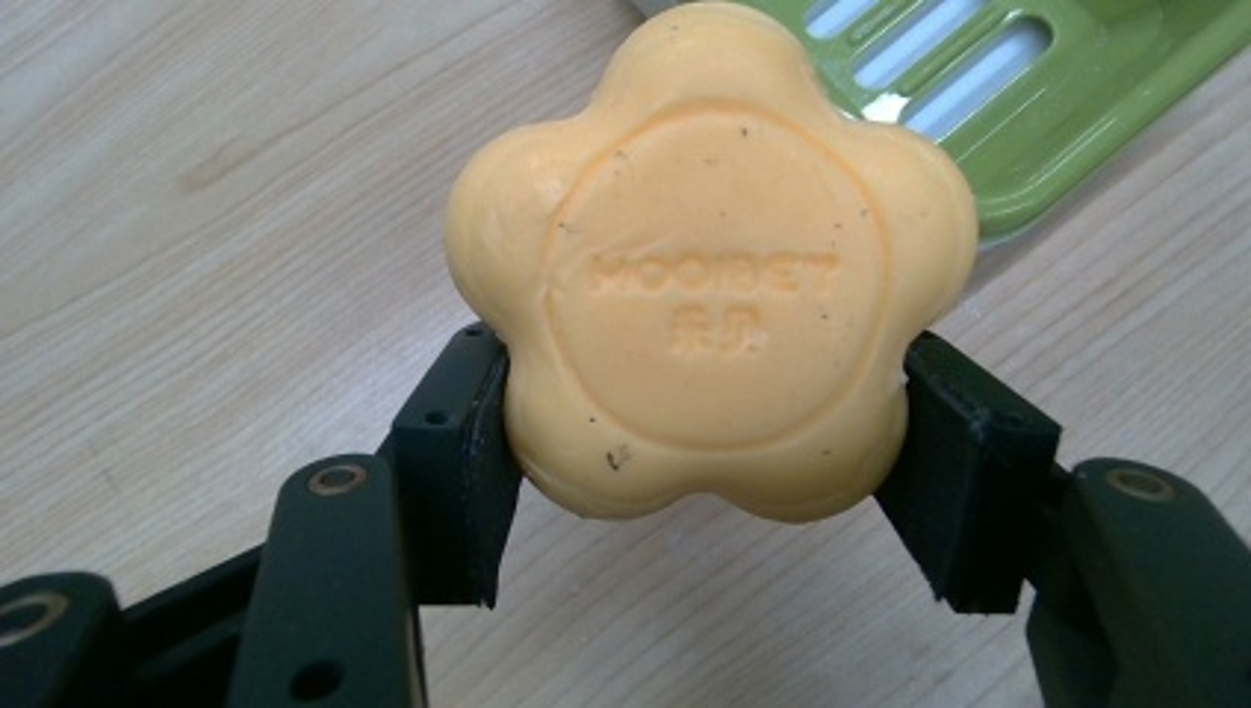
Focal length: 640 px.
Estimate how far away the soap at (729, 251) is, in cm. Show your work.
Real size: about 5.0 cm
Endpoints: (544, 488), (839, 112)
Size in the image = sqrt((839 - 544)^2 + (488 - 112)^2) = 478 px
Depth = focal length * real size / size in the image = 640 * 5.0 / 478 = 6.7 cm
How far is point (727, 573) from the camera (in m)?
0.148
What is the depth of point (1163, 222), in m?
0.149
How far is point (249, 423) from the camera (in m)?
0.162
